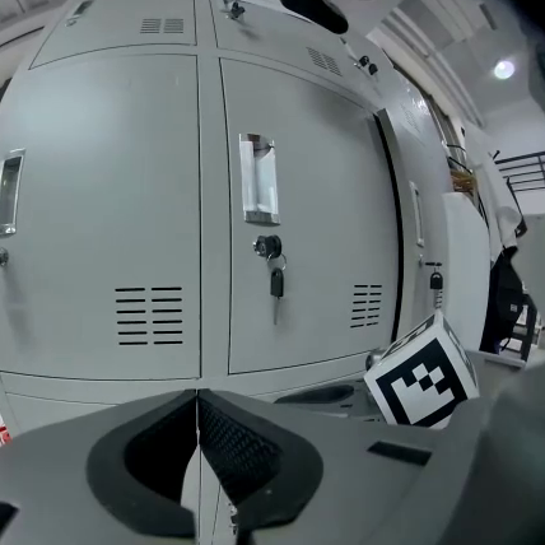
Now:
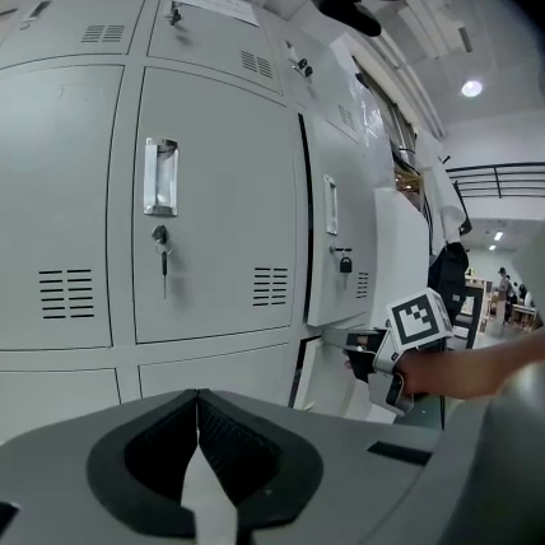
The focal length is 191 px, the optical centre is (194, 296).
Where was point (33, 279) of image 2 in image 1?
[108, 298]
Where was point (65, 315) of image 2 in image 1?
[147, 341]
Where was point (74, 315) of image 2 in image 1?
[158, 341]
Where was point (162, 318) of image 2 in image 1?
[260, 345]
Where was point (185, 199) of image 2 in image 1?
[287, 206]
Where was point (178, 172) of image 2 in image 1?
[277, 175]
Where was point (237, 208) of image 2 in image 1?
[337, 217]
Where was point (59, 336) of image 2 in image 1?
[137, 366]
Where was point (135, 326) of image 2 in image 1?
[229, 354]
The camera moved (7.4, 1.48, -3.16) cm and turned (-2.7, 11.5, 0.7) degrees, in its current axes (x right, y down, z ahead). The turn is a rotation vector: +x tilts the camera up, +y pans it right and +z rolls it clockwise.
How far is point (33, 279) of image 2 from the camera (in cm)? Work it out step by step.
Same point in image 1: (108, 298)
Lens distortion: too large to triangulate
Depth by eye ≈ 19.3 cm
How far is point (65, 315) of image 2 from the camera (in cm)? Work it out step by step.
Same point in image 1: (147, 341)
Lens distortion: too large to triangulate
Depth by eye ≈ 21.1 cm
